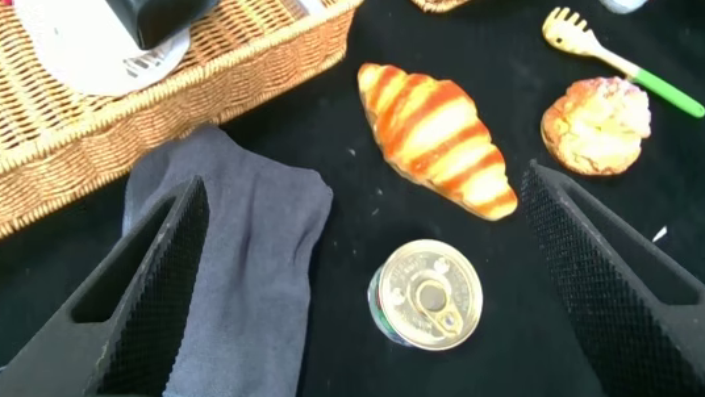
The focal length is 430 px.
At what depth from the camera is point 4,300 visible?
0.772ft

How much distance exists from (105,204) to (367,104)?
0.644 ft

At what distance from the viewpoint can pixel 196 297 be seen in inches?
9.52

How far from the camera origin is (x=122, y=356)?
0.236ft

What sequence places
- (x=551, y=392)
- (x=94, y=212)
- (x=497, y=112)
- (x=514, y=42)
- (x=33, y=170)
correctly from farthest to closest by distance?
(x=514, y=42) → (x=497, y=112) → (x=551, y=392) → (x=94, y=212) → (x=33, y=170)

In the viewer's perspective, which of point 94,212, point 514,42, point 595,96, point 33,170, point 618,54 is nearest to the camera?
point 33,170

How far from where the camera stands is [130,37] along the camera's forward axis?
0.279m

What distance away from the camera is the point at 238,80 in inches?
10.93

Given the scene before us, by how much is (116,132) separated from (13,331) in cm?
12.9

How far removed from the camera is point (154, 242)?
9.3cm

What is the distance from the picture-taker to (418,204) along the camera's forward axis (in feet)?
1.053

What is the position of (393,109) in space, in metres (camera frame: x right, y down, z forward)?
(0.029, -0.063, 0.306)

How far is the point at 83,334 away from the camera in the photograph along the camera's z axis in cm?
7.1

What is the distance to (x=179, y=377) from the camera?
0.231 m

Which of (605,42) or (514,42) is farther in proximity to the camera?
(605,42)

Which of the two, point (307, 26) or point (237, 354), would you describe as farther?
point (307, 26)

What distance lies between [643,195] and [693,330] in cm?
35.4

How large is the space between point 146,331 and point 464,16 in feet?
1.340

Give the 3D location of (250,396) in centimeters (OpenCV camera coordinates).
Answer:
(-5.8, 11.3, 23.8)

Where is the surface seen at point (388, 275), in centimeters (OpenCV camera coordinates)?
(2.2, 4.7, 26.0)

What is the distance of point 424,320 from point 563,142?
7.74 inches

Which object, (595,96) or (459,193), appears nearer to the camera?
(459,193)

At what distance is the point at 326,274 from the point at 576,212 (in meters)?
0.202
